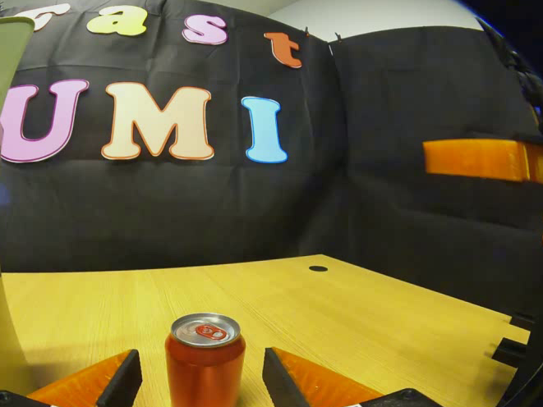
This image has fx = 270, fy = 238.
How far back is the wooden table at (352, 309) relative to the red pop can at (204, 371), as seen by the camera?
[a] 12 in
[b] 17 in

a

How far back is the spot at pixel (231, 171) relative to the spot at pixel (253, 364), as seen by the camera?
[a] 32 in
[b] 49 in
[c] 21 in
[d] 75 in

c

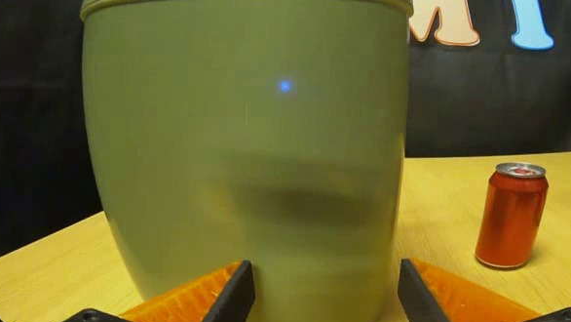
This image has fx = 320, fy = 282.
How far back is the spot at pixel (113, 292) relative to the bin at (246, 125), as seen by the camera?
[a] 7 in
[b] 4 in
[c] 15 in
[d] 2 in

b

